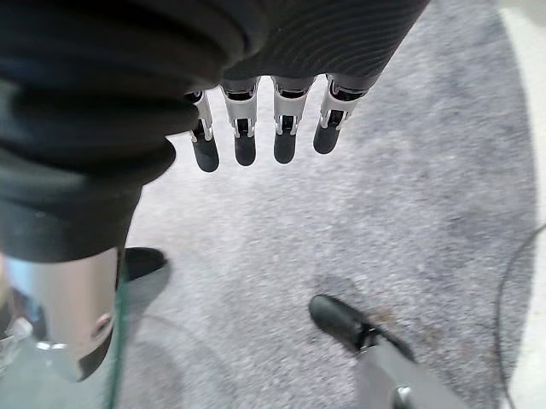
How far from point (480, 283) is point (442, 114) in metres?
0.388

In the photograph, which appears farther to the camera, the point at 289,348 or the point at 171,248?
the point at 171,248

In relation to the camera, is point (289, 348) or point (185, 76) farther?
point (289, 348)

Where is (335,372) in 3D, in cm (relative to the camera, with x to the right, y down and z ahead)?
(15.0, 30.9, 54.2)

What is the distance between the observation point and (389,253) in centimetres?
58.1

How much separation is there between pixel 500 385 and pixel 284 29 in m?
0.670

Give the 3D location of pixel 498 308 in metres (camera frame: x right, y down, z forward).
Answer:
(0.443, 0.170, 0.504)

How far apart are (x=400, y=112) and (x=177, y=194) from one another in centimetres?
61.3

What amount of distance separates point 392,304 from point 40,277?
1.997 ft

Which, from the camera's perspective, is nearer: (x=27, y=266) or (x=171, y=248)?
(x=27, y=266)

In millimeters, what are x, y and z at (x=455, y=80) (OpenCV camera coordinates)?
(476, -334, 661)

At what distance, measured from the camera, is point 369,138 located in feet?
2.196

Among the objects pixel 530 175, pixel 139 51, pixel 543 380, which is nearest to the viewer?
pixel 139 51

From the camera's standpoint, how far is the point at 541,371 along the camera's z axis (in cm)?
46.0

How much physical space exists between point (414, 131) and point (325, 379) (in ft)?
1.926

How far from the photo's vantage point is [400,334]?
1.740ft

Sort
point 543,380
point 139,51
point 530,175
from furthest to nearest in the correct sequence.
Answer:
point 530,175 > point 543,380 > point 139,51

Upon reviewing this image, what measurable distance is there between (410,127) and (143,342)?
828 mm

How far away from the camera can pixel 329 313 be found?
0.546m

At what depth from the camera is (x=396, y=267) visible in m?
0.569

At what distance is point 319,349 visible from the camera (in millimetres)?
561

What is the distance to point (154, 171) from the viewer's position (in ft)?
0.210

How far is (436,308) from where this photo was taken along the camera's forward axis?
530 mm
